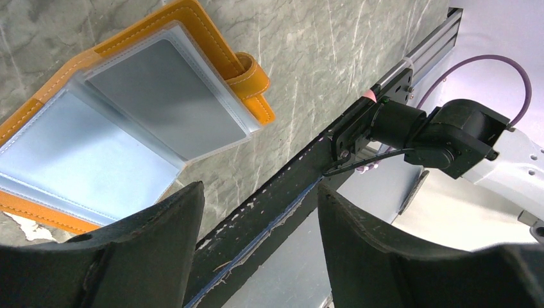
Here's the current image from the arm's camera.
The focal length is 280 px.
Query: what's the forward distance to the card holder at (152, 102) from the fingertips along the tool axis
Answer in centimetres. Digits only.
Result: 4.5
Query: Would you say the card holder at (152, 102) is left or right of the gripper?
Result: left
